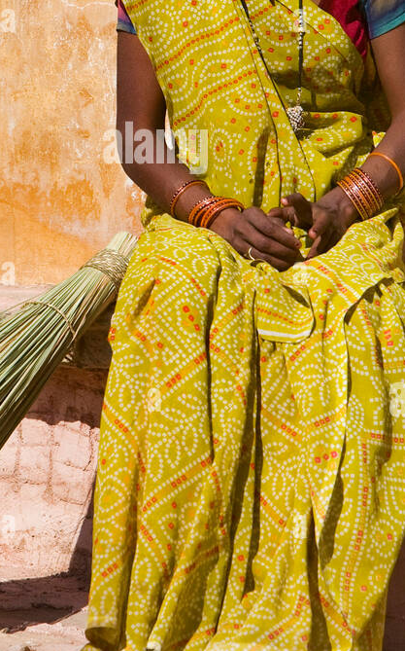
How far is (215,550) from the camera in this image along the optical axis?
3019mm

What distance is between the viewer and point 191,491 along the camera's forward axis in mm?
2999

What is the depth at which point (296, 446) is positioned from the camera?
3.04m

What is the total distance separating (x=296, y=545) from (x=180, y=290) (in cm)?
55

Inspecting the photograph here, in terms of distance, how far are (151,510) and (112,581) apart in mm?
163

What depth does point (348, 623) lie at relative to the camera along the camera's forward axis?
2.98 m

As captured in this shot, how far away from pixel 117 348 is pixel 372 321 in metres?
0.52

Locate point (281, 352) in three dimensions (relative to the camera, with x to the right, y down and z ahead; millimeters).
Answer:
(159, 54, 3081)

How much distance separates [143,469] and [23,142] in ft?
4.32

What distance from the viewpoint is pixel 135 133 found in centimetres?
343

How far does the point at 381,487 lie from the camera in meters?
3.03

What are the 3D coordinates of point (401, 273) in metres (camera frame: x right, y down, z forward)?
(0.43, -0.11, 3.29)

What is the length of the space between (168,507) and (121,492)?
105mm

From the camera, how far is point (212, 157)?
3.37 meters

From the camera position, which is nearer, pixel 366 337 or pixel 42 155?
pixel 366 337

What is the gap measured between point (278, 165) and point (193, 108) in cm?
23

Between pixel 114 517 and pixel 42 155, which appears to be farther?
pixel 42 155

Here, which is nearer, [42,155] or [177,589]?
[177,589]

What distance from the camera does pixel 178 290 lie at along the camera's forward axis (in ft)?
9.96

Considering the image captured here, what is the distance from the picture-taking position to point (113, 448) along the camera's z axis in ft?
10.0

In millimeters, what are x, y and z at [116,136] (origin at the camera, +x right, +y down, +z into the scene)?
(-226, -493, 3922)
